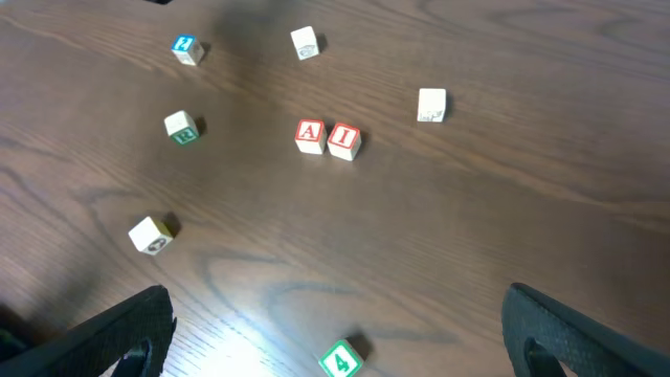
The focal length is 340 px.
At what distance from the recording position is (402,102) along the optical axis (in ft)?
1.46

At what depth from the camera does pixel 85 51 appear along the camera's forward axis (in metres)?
0.58

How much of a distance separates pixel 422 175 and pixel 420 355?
0.19m

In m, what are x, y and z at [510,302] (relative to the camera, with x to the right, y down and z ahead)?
(0.048, 0.031, 0.091)

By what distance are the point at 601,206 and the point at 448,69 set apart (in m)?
0.24

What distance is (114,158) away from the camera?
481mm

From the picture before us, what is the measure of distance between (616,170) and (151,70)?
0.65m

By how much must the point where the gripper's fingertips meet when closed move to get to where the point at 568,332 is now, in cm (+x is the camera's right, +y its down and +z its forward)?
(4.9, -0.5, -2.6)

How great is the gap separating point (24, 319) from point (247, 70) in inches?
16.78

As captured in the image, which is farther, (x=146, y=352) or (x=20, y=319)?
(x=20, y=319)

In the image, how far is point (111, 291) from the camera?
0.40 meters

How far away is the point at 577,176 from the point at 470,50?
0.21m

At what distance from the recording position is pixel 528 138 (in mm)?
398

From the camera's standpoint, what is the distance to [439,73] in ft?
1.48

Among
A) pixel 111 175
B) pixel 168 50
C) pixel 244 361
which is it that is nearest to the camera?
pixel 244 361

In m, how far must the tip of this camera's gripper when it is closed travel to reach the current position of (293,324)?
0.29

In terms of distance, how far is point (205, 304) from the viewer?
0.38 meters

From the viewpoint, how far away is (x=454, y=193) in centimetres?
38.7

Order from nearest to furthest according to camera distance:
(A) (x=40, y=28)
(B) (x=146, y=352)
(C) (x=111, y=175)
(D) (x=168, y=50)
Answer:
(B) (x=146, y=352), (C) (x=111, y=175), (D) (x=168, y=50), (A) (x=40, y=28)

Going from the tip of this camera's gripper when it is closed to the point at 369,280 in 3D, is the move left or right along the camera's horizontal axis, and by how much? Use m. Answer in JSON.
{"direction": "right", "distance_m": 0.040}

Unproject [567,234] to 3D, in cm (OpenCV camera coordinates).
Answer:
(24.6, 4.9, 35.1)

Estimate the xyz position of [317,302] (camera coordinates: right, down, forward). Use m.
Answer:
(-0.015, 0.123, 0.364)

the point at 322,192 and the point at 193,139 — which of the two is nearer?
the point at 322,192

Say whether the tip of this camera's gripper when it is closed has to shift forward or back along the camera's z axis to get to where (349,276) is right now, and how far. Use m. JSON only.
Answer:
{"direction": "forward", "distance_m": 0.274}

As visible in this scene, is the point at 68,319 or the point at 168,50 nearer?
the point at 68,319

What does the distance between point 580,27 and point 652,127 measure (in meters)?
0.16

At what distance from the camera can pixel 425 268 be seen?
0.36 meters
